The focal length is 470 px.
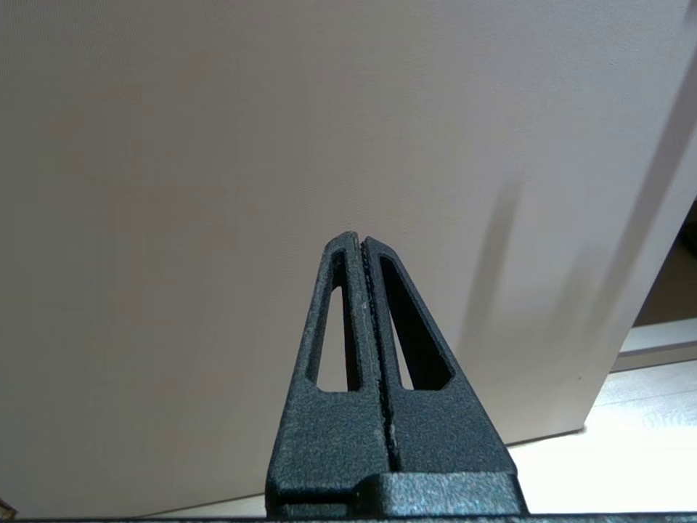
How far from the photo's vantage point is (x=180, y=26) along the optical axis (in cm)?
33.3

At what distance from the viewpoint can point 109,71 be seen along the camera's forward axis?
34.1 centimetres

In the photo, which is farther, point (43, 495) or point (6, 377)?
point (43, 495)

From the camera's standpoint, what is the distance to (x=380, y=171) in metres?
0.441

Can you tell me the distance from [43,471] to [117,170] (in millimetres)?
526

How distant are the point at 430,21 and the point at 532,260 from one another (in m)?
0.302

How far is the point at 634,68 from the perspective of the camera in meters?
0.429

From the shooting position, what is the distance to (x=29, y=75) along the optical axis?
1.088 feet

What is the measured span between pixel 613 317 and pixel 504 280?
0.678ft

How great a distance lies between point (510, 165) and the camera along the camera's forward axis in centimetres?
46.7

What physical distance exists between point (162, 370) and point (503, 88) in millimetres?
476

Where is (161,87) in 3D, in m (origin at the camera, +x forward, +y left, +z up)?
(0.355, 0.145, 0.134)

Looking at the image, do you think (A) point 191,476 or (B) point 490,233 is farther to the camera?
(A) point 191,476

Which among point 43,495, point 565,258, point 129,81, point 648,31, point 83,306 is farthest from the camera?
point 43,495

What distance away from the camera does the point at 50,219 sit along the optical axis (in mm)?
404

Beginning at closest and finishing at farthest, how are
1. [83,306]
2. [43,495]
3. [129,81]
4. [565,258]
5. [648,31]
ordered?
[129,81] → [648,31] → [83,306] → [565,258] → [43,495]

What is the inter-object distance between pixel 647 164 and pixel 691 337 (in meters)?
0.619

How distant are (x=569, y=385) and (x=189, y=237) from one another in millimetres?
625

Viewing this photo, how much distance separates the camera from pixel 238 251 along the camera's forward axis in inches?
18.35

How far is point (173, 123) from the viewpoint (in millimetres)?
374

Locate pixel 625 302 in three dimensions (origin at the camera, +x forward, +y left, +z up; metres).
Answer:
(0.645, -0.365, -0.055)

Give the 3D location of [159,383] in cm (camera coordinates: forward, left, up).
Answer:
(56.9, 23.6, -15.3)
